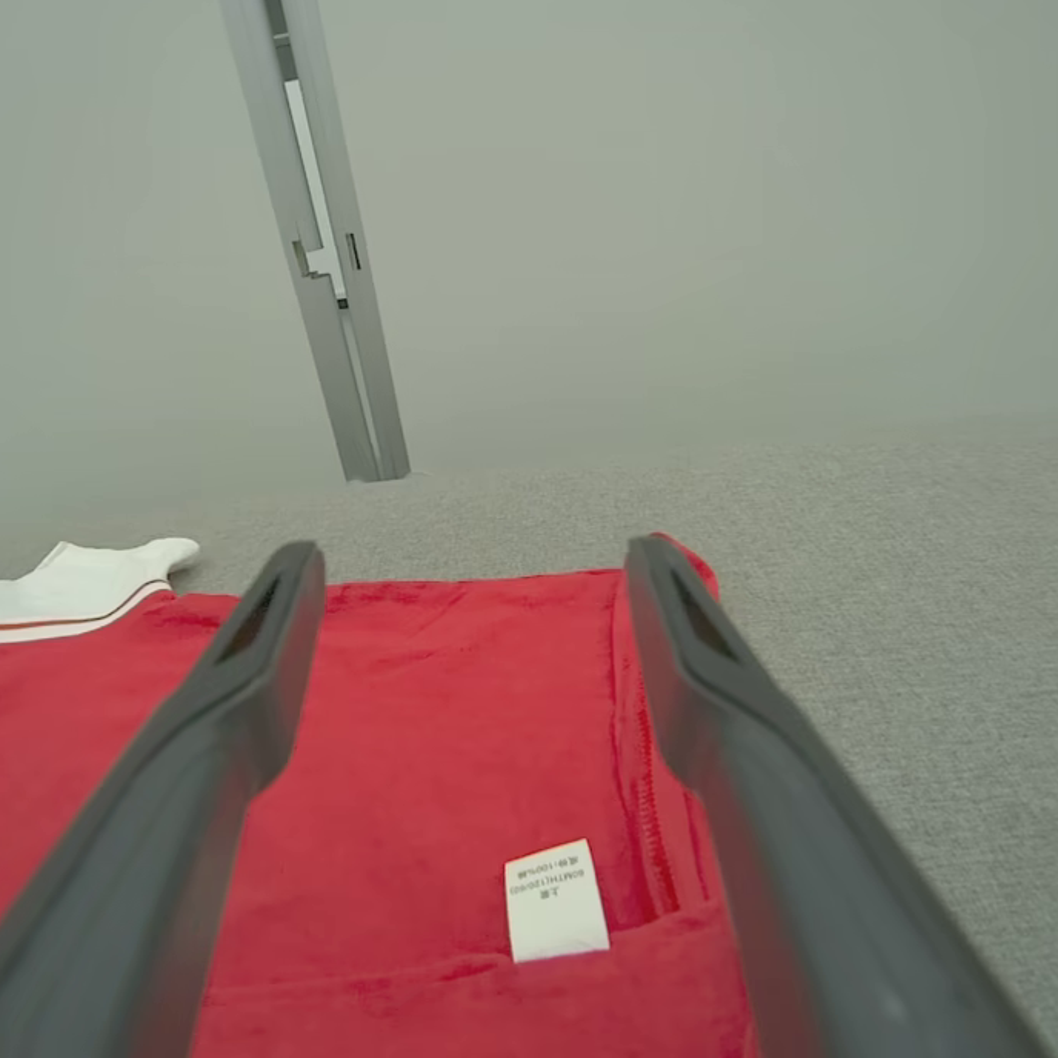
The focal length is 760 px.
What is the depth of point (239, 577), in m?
0.425
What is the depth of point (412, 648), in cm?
33.3
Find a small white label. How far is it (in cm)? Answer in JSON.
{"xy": [546, 878], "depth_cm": 21.8}
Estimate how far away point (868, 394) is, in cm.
77.6
